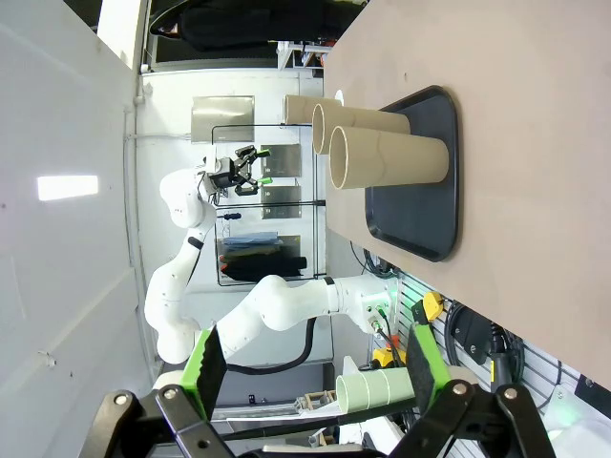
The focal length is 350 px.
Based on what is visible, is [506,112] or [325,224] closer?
[506,112]

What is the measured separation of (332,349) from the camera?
14.952ft

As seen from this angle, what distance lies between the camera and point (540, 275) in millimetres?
305

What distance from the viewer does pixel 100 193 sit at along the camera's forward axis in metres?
3.003

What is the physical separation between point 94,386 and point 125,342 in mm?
973

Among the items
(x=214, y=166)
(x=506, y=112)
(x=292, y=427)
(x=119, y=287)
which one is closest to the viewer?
(x=506, y=112)

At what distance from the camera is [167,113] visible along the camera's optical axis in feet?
12.905

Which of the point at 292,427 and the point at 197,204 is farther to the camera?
the point at 197,204

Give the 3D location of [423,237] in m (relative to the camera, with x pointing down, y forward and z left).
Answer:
(-0.001, 0.549, -0.184)

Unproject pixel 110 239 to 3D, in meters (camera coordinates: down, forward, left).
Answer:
(0.024, 3.251, 2.125)

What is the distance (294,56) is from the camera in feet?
10.498

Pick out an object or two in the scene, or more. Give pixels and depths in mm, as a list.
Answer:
- cups (387, 157): 432 mm

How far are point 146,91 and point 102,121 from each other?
1150 millimetres

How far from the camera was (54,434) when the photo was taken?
5.479 ft

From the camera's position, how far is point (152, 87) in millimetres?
3867

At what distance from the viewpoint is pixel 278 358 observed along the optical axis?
4.459 metres

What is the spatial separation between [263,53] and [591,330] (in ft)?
15.423

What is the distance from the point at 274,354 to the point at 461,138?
4.417 meters
